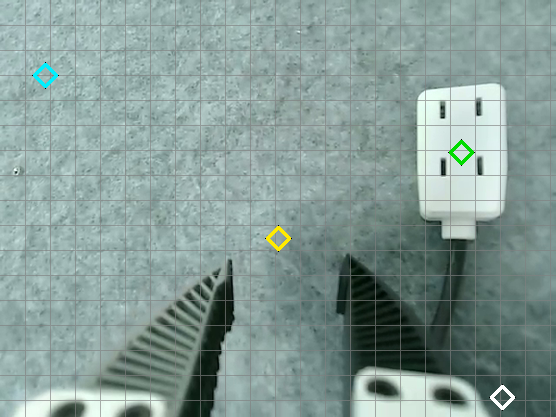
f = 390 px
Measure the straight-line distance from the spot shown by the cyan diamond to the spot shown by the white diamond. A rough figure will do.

Around 287 millimetres.

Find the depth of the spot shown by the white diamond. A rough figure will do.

Around 134 millimetres.

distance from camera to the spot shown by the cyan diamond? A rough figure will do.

Around 243 millimetres.

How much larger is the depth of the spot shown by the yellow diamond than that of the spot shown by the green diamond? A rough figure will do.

Around 30 millimetres.

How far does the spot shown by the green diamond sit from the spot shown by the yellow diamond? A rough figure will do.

Around 79 millimetres.

